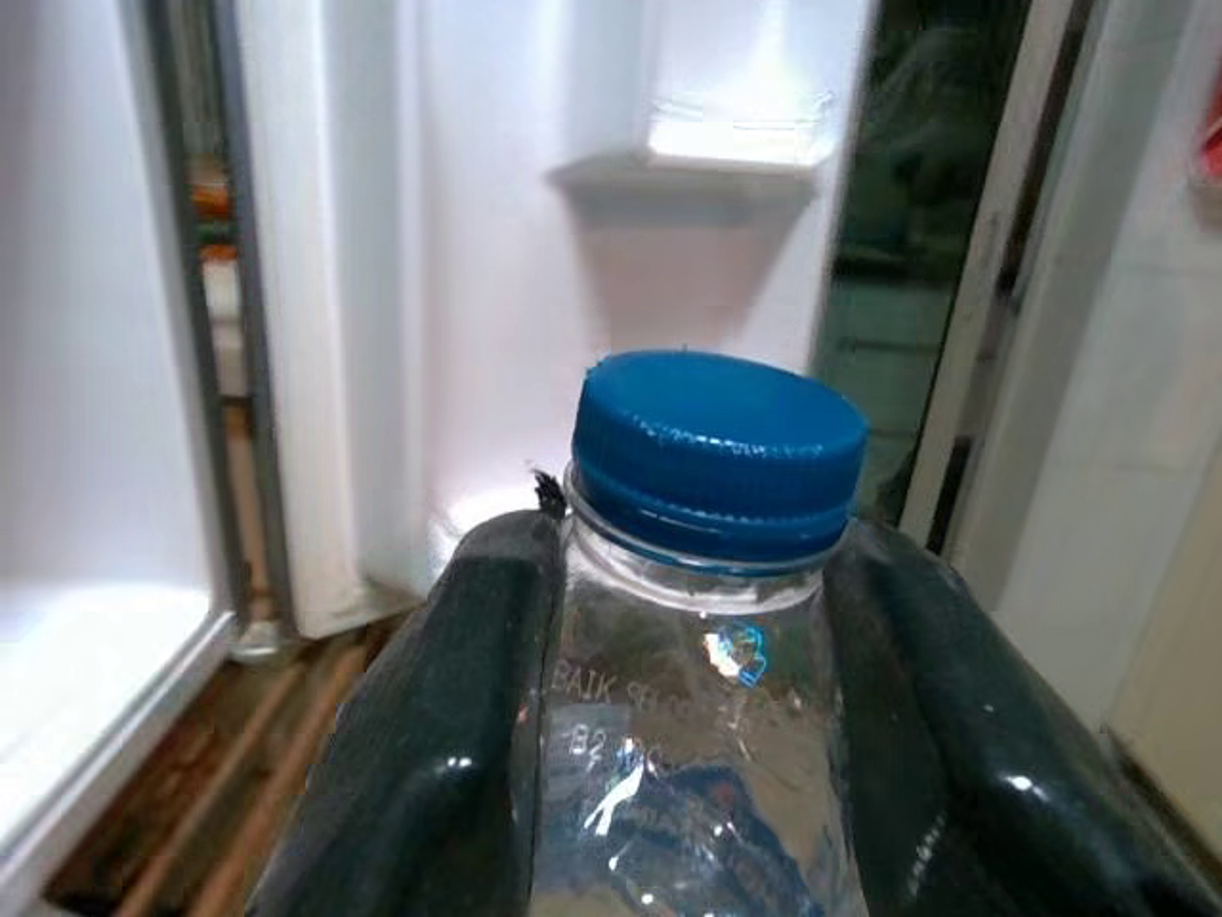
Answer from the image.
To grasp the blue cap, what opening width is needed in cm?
2.8 cm
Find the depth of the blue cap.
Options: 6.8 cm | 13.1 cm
6.8 cm
